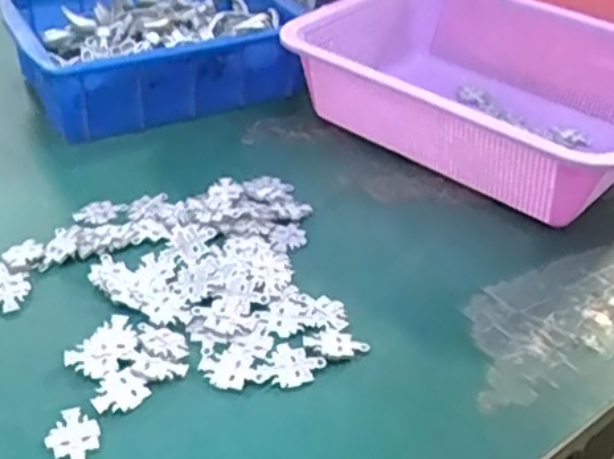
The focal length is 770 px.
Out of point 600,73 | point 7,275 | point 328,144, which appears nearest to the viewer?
point 7,275

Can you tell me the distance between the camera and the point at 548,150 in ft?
1.63

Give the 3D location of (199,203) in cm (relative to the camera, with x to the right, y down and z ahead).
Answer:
(-7.6, -1.9, 54.3)

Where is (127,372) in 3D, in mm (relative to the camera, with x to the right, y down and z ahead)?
(-98, 78, 421)

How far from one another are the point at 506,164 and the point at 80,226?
294mm

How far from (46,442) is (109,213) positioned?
19.7 centimetres

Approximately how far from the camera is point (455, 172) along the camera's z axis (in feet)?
1.92

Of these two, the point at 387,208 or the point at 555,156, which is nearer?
the point at 555,156

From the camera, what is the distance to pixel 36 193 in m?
0.56

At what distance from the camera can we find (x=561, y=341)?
46.8 cm

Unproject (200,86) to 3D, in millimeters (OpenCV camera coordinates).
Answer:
(-90, -121, 646)

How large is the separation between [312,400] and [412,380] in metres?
0.06

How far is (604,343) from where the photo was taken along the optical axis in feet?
1.54

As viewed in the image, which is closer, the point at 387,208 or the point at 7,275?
the point at 7,275

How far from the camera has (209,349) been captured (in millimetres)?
442

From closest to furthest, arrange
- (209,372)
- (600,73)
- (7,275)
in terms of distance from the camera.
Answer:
(209,372) → (7,275) → (600,73)

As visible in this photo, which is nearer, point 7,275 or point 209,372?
point 209,372

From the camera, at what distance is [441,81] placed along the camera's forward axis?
0.72 meters

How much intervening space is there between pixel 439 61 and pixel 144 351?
16.88 inches

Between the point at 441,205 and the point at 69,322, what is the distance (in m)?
0.28

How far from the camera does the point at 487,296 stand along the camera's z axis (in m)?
0.50

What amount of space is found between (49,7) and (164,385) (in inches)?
16.61

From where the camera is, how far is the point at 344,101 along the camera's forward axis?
618 mm
